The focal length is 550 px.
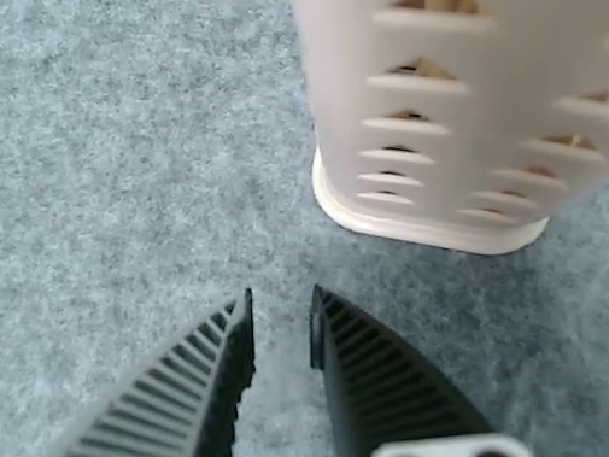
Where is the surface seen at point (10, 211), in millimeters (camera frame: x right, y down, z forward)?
(-83, -5, 155)

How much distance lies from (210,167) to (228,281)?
3.3 centimetres

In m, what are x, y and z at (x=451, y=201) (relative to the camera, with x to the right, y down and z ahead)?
(0.033, -0.006, 0.124)

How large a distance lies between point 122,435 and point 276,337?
2.68 inches

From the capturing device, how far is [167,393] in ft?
0.299

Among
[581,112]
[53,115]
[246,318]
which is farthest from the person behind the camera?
[53,115]

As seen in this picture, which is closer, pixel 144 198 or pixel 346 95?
pixel 346 95

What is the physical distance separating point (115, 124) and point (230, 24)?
4.5cm

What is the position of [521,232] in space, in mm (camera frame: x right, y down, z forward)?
(57, 1, 144)

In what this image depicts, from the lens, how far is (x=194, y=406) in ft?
0.289

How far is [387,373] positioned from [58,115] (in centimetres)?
12.2

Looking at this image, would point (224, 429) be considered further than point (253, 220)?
No

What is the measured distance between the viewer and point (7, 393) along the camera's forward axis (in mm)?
147

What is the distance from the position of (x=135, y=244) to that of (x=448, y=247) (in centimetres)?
8.6

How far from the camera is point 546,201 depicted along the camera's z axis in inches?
4.39

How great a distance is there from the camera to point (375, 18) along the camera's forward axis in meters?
0.064

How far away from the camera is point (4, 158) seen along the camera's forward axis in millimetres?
157

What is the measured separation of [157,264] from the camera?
0.152 m

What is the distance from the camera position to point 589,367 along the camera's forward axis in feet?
0.478

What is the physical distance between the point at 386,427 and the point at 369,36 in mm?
55

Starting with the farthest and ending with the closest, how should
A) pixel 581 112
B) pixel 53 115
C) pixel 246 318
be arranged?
pixel 53 115 > pixel 246 318 > pixel 581 112

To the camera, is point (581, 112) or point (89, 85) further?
point (89, 85)

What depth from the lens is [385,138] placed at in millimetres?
96
